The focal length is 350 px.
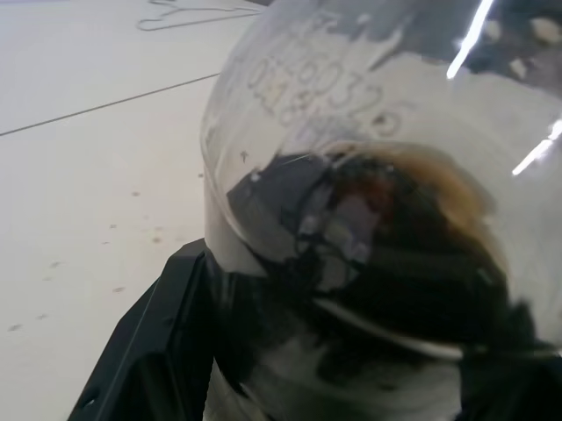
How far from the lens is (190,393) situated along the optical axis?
0.06 metres

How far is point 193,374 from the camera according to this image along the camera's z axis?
65mm

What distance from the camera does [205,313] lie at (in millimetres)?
71

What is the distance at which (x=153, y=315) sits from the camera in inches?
2.50
